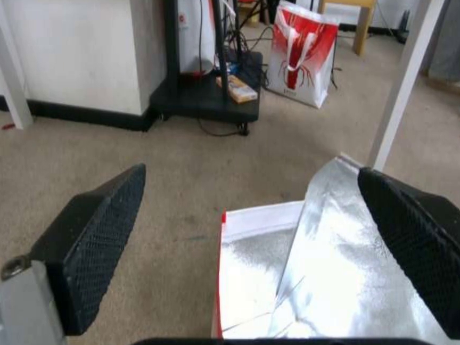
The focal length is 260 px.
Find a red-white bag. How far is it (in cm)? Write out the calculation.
Pixel: (305, 34)
Endpoints: (271, 49), (332, 59)
Apparent span = sqrt((332 - 271)**2 + (59 - 49)**2) = 62 px
True span ~ 27.8 cm
Depth = focal length * true span / apparent span = 260 * 27.8 / 62 = 116.6 cm
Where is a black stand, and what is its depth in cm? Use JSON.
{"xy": [186, 97], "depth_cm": 100.9}
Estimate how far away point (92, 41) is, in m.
0.849
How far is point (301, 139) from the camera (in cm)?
100.9
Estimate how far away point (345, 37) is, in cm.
243.0
